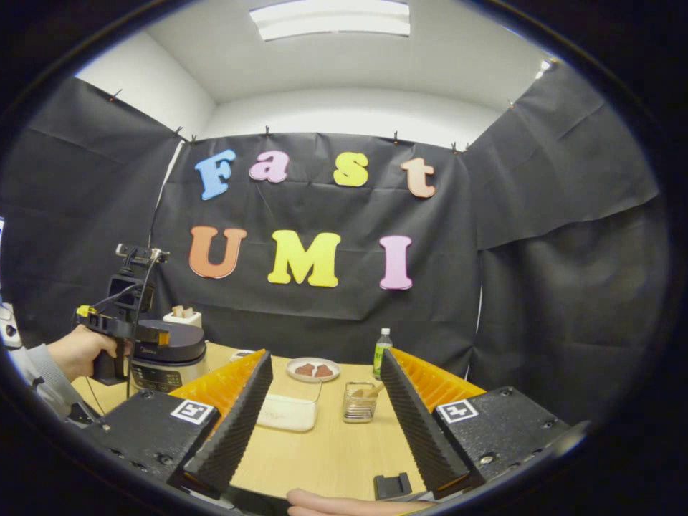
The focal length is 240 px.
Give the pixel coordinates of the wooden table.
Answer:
[330,451]

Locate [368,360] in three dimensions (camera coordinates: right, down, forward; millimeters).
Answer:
(131, 593, 1056)

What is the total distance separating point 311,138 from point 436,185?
0.86 m

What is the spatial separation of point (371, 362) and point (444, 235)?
33.91 inches

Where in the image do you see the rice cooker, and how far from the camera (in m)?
[171, 360], 0.329 m

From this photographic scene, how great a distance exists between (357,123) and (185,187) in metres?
1.31

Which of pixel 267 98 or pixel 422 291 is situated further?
pixel 267 98

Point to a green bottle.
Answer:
[380,348]

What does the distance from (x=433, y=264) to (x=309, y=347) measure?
2.646 feet

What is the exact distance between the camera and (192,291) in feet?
3.24

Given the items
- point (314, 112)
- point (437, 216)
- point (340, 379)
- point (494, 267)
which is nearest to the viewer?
point (340, 379)

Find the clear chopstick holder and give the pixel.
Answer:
[359,401]

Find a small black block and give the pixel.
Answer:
(392, 485)

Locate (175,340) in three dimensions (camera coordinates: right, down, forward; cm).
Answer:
(-38.3, 21.7, 38.7)

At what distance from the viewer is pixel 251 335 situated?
1037mm

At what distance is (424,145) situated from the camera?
4.348ft

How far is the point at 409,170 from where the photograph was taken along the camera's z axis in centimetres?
127.3

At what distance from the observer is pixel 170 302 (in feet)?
3.08

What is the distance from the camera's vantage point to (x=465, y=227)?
1.17 meters

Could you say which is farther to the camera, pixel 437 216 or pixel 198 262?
pixel 437 216

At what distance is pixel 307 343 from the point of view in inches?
42.16

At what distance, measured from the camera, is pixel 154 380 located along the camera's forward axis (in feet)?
0.93
